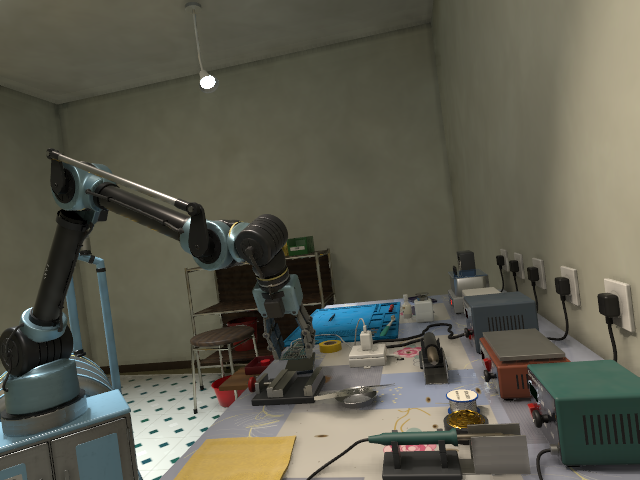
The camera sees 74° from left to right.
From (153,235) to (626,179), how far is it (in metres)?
3.642

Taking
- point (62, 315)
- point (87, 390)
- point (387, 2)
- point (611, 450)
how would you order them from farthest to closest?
point (387, 2)
point (87, 390)
point (62, 315)
point (611, 450)

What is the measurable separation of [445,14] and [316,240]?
1.814 m

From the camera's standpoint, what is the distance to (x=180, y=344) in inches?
147.82

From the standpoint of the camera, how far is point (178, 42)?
3.038 m

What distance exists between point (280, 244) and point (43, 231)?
3.584m

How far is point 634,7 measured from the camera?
2.035 feet

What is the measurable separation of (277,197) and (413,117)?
4.083ft

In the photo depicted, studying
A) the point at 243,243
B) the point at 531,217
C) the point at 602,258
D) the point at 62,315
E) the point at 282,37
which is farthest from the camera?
the point at 282,37

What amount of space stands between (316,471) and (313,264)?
9.293 ft

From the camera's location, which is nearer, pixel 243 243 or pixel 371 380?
pixel 243 243

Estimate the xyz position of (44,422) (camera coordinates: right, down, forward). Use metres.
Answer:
(-0.713, 0.472, 1.106)

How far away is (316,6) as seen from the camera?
9.166 feet

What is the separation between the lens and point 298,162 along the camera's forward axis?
3.476m

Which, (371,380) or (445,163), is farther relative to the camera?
(445,163)

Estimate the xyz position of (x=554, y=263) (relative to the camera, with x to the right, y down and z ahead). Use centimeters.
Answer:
(60.9, 6.1, 110.9)

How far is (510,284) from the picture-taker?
1.649 m

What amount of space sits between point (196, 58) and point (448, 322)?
9.649 ft

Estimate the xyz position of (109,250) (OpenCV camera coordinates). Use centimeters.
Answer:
(-190.1, 9.5, 385.8)

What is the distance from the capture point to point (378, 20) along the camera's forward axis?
309.3 cm

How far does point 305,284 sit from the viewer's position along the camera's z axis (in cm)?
343.2

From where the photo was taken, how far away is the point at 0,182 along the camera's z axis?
10.677ft

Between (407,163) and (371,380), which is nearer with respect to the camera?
(371,380)
